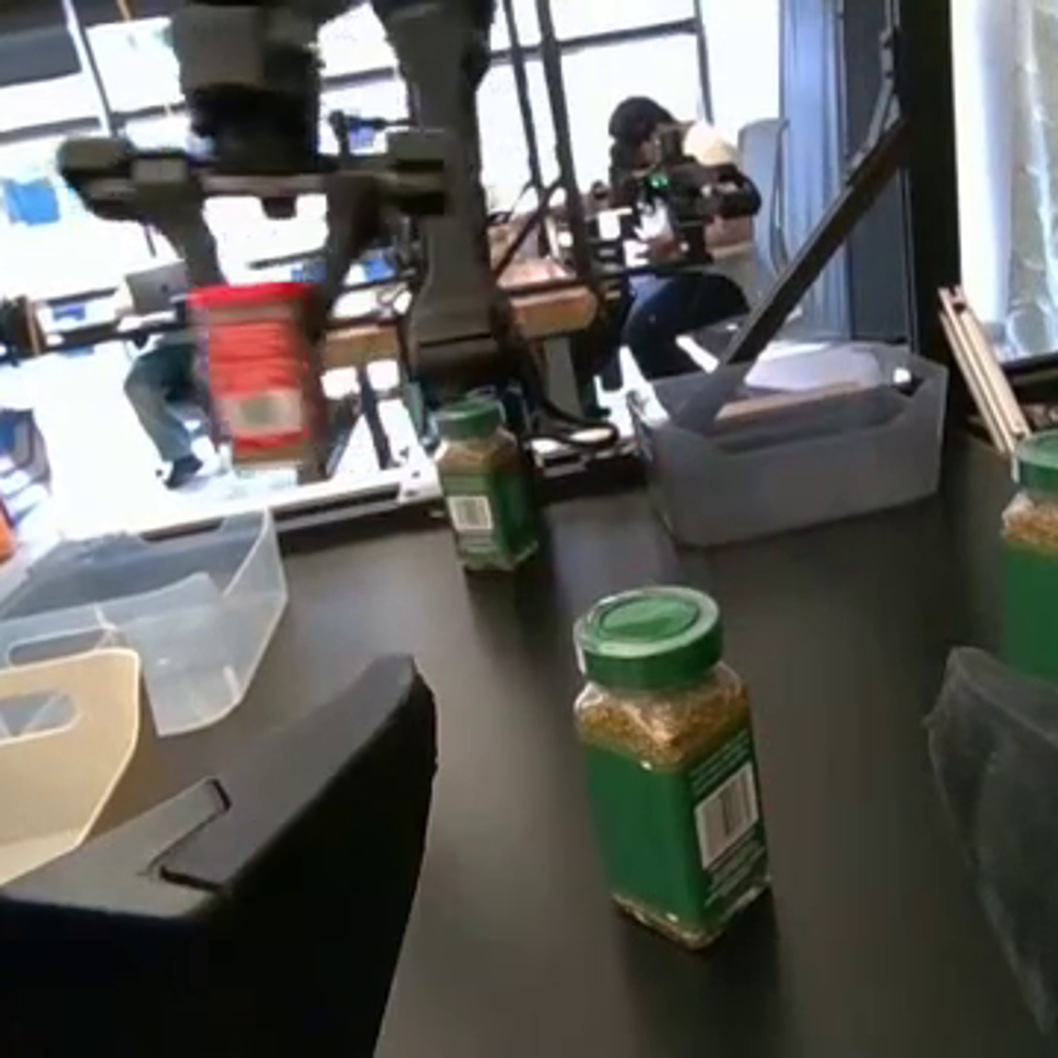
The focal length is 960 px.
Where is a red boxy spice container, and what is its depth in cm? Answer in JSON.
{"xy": [257, 371], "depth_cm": 41.7}
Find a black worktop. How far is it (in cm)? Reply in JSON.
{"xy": [880, 648], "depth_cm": 49.9}
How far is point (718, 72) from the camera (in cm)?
321.8
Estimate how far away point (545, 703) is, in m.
0.489
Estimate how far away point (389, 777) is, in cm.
8.6
